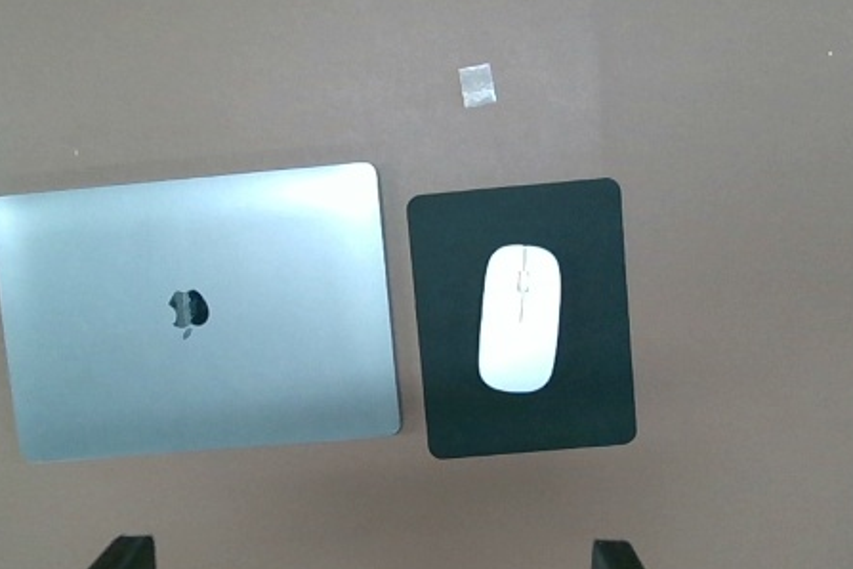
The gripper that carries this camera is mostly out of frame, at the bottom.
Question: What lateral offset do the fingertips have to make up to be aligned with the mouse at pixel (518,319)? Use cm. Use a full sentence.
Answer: In the left-right direction, the mouse at pixel (518,319) is displaced from the claw by 8.1cm right.

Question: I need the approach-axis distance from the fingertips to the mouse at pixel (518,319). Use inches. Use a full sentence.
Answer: The approach depth from the fingertips to the mouse at pixel (518,319) is about 15.3in.

